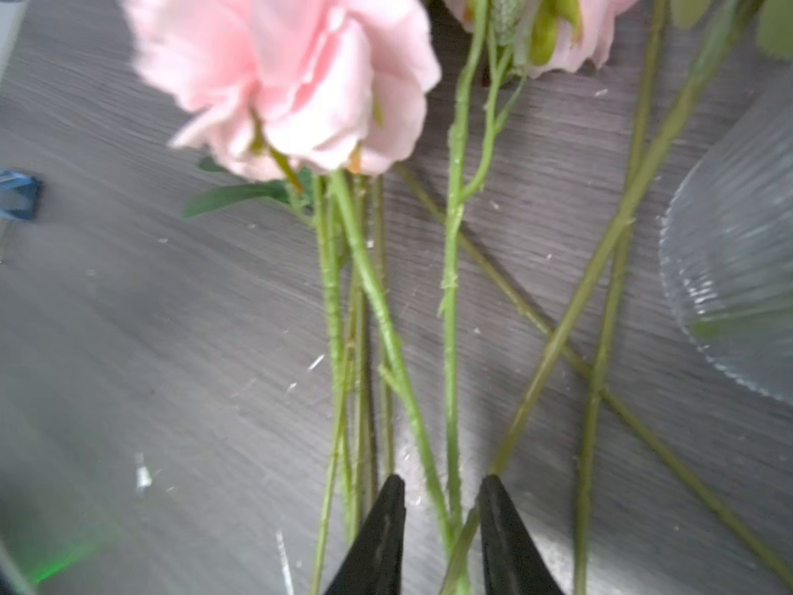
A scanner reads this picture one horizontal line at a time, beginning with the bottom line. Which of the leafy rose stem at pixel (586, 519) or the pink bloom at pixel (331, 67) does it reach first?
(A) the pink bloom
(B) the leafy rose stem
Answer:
B
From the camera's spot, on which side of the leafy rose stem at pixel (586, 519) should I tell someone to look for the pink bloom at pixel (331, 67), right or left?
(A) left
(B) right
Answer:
A
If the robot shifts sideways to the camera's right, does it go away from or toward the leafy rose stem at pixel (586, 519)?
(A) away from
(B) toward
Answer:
B
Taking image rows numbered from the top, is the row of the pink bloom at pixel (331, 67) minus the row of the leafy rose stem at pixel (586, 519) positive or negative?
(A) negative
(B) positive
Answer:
A
